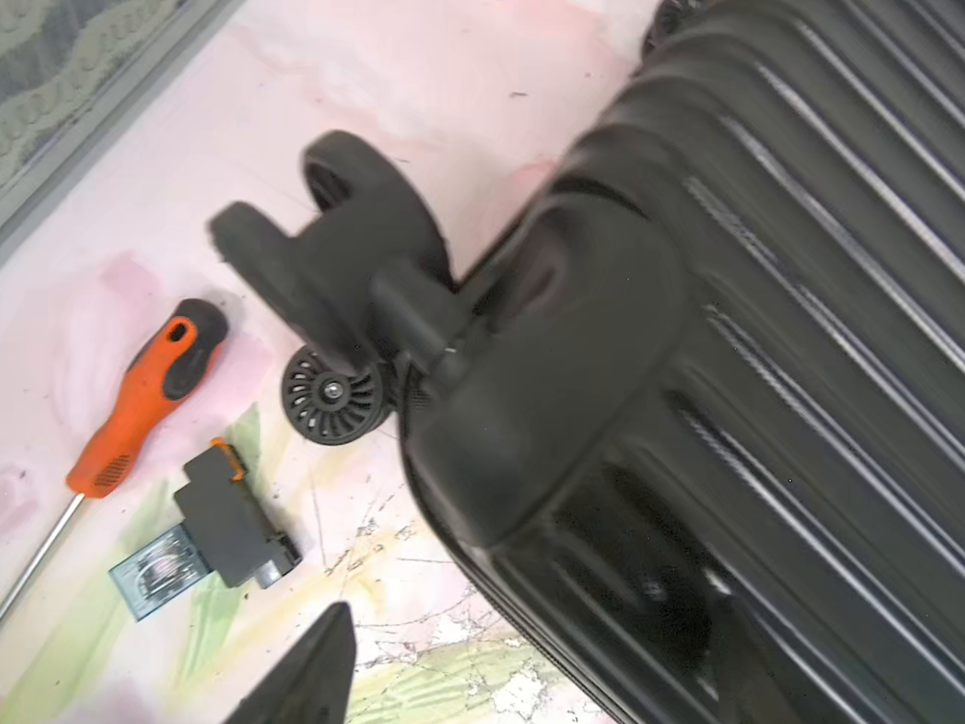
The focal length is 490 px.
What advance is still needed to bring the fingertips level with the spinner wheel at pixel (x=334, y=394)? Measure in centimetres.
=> 17 centimetres more.
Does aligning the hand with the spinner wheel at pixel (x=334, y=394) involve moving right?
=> No.
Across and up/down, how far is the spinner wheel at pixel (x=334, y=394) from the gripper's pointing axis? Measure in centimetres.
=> It's 11 centimetres left and 5 centimetres down in the gripper's frame.
